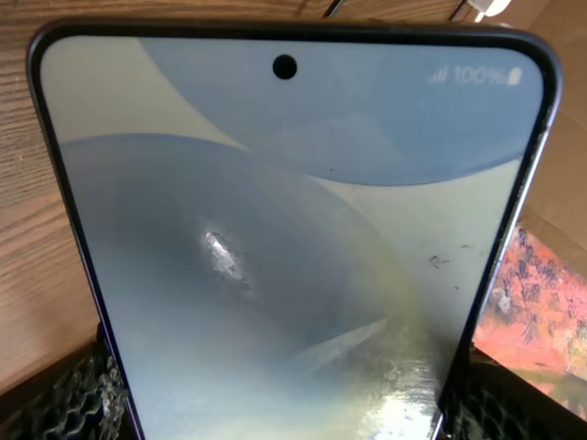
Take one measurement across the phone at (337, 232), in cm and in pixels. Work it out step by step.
Actual span ≈ 7.3 cm
Endpoints: (73, 228), (508, 236)
Span in the image = √((508 − 73)² + (236 − 228)²) = 435 px
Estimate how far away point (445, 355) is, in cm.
8.2
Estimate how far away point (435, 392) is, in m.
0.087
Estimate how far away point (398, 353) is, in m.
0.082
